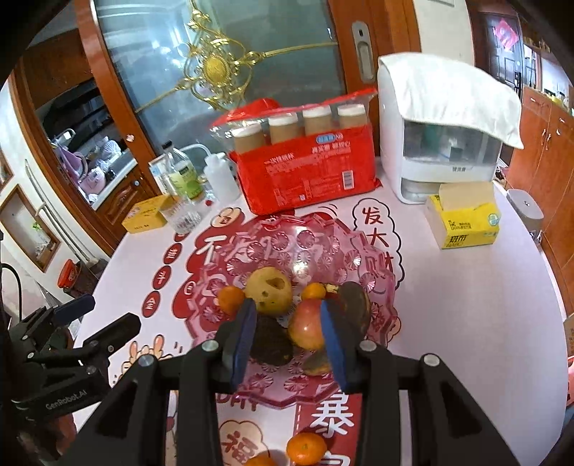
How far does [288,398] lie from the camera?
0.601 ft

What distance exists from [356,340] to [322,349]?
0.157 m

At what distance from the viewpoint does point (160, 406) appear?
0.171 feet

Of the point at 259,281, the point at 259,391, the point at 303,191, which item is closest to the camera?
the point at 259,391

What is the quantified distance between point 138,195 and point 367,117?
64.61 inches

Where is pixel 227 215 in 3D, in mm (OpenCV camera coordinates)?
(-145, -75, 509)

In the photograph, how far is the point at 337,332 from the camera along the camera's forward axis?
0.290ft

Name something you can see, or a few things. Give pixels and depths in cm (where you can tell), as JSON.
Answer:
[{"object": "dark avocado", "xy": [270, 340], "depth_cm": 24.0}, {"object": "scalloped pink glass bowl", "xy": [358, 258]}, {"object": "red-yellow apple", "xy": [307, 328], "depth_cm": 23.7}, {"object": "blackened banana", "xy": [354, 304], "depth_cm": 24.1}, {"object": "blemished yellow pear", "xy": [269, 289], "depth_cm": 28.3}]

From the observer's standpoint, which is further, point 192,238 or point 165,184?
point 165,184

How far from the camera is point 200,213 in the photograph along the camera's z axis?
0.546 metres

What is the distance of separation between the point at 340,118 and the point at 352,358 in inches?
15.78

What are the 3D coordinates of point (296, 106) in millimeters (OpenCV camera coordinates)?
(22, -350, 464)

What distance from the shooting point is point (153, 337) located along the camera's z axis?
33.3cm

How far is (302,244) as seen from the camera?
351 mm

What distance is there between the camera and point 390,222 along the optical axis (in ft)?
1.264

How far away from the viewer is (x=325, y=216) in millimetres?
434

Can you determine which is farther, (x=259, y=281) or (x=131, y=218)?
(x=131, y=218)

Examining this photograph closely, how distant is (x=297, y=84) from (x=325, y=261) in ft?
1.382
